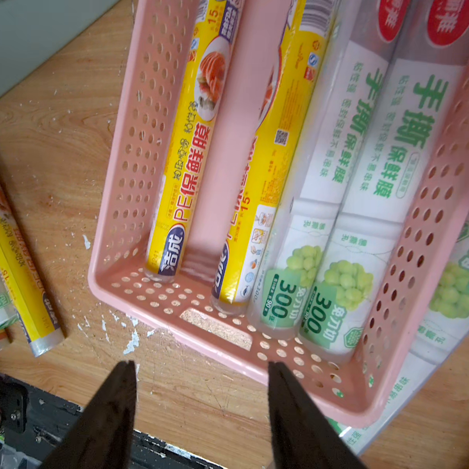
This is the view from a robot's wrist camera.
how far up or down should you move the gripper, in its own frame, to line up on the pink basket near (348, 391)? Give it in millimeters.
down by 107

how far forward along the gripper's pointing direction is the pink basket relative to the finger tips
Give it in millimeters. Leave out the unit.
68

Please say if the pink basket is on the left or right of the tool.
right

